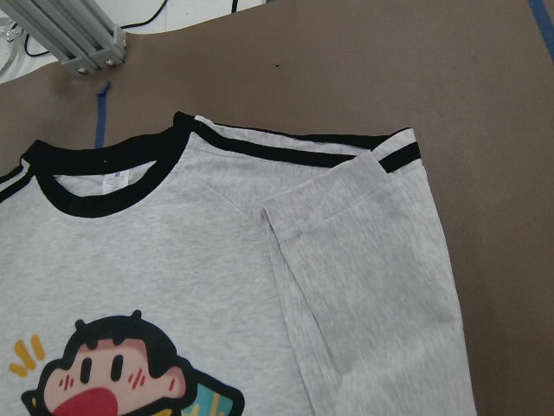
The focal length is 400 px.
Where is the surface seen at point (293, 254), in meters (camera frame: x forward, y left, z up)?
(0.295, -0.012, -0.035)

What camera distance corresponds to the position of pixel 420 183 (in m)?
0.266

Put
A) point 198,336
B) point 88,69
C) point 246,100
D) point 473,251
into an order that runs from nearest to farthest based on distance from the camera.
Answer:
point 473,251
point 198,336
point 246,100
point 88,69

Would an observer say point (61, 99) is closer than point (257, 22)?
No

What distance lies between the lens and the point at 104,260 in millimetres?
344

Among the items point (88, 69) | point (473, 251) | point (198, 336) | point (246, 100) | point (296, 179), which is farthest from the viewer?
point (88, 69)

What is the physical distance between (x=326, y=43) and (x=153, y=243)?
23.2 centimetres

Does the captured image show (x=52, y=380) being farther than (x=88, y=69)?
No

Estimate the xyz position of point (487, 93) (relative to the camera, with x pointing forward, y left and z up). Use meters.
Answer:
(0.305, -0.160, 0.087)

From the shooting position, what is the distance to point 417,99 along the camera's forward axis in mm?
319

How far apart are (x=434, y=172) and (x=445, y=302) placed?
0.100 metres

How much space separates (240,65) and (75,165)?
185 mm

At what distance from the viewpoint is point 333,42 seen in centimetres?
35.9

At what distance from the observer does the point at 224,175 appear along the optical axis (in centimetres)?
33.9

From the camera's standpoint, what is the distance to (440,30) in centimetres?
33.4

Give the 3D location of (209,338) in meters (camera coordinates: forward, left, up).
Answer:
(0.297, 0.050, -0.098)

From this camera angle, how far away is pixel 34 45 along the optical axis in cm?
64.3

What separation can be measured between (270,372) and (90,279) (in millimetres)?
175

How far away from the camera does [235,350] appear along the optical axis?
11.36 inches

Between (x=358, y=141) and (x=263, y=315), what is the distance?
152 millimetres

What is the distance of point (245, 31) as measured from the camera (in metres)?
0.390

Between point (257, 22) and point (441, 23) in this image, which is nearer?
point (441, 23)
